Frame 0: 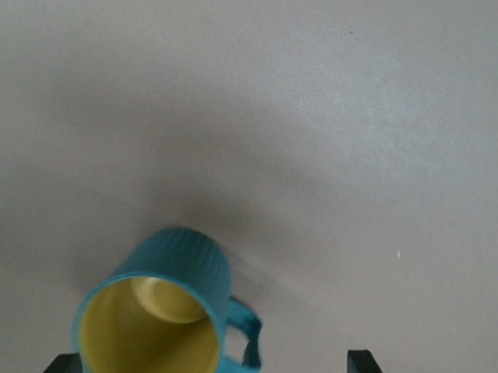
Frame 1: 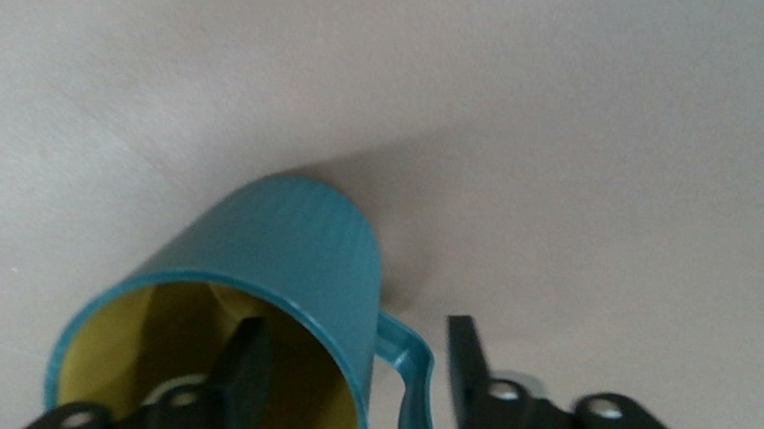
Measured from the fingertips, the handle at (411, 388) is 41 mm away.
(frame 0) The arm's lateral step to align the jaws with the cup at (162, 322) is 47 mm to the left.
